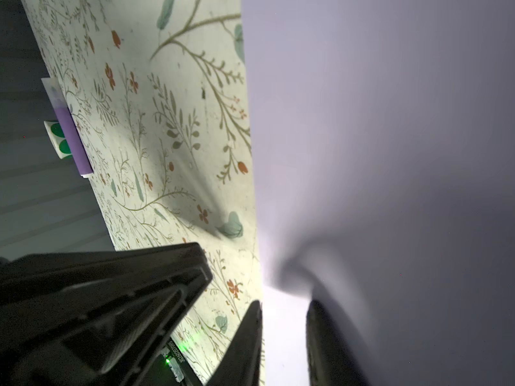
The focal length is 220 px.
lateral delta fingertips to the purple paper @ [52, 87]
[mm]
It's 319 millimeters left.
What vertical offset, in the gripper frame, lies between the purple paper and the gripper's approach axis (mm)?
Approximately 73 millimeters up.
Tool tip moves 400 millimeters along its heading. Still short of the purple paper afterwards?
No
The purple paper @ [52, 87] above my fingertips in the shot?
Yes.
